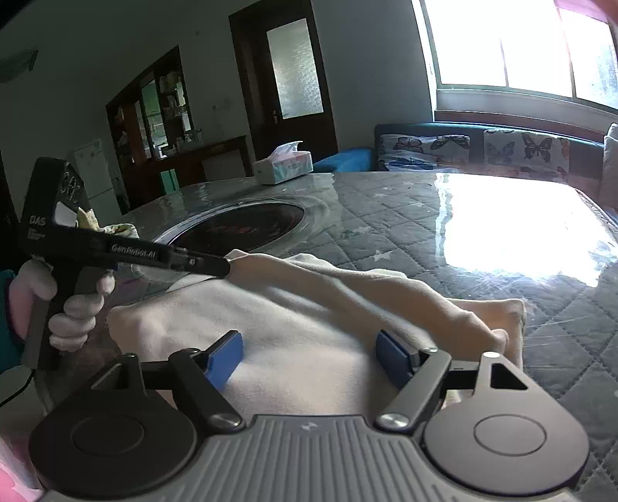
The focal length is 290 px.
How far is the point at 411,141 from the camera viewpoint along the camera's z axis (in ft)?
5.316

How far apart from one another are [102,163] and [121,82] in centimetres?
130.2

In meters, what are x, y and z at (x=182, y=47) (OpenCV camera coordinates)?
(-1.427, -2.454, 2.241)

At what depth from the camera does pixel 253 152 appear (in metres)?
2.573

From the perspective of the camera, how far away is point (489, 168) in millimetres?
1413

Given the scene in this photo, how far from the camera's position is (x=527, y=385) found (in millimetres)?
60

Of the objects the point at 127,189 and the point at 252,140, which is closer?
the point at 252,140

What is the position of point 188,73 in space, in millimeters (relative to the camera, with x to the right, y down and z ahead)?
(-1338, -2131, 2414)

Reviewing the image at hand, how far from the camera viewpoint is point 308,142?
2.409 m

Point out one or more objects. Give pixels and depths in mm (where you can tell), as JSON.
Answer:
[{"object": "cream garment", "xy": [294, 332], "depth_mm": 156}, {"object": "tissue box", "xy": [284, 166], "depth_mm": 632}, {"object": "yellow cloth", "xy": [116, 228]}, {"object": "quilted table", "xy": [444, 228], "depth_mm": 305}]

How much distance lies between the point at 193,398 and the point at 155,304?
16.2 cm

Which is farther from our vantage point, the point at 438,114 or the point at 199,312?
the point at 438,114

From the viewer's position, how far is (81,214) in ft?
1.533

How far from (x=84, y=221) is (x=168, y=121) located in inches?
134.21

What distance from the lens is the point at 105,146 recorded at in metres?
3.552

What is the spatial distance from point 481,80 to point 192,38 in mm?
2924

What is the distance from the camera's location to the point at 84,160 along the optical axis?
306.6cm

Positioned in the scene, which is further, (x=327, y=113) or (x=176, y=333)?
(x=327, y=113)
